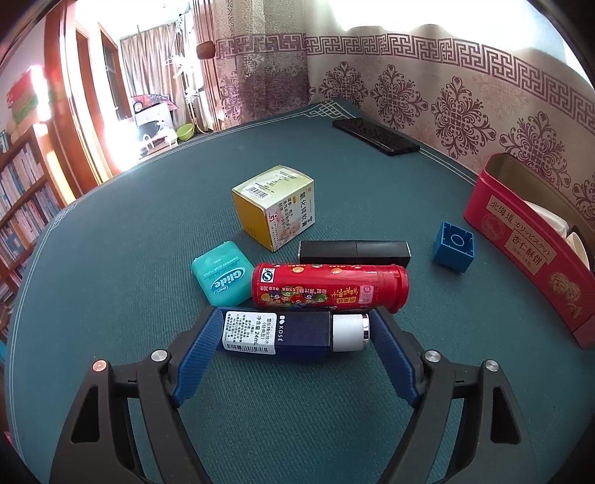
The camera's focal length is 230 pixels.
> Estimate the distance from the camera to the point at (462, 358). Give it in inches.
4.2
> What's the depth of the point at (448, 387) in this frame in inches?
2.0
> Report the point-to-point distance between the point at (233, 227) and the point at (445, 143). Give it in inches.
14.9
